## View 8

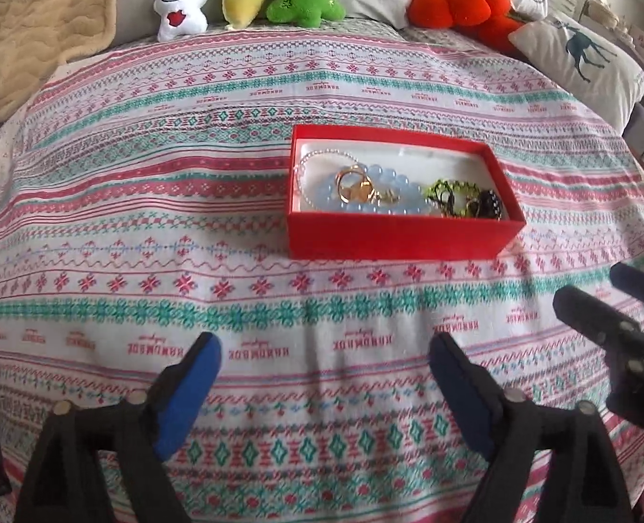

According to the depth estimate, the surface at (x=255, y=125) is 271 mm from the camera.
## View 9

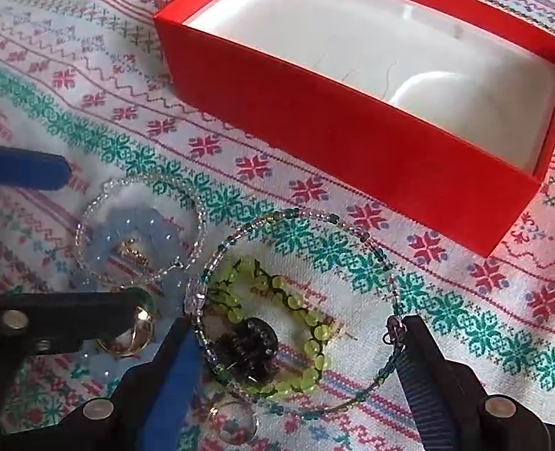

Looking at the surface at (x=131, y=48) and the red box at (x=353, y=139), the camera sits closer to the red box at (x=353, y=139).
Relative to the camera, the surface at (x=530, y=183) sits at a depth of 118 mm.
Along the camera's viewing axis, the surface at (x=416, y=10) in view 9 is 184 mm out.
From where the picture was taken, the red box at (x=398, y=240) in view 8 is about 199 mm away.
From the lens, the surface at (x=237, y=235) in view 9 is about 173 mm away.
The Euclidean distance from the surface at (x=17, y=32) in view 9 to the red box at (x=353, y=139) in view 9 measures 268 mm.
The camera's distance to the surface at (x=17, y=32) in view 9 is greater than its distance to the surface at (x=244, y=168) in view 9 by 58 mm.
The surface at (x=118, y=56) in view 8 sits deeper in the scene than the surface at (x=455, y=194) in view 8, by 95 mm.
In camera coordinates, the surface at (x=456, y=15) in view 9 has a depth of 176 mm.
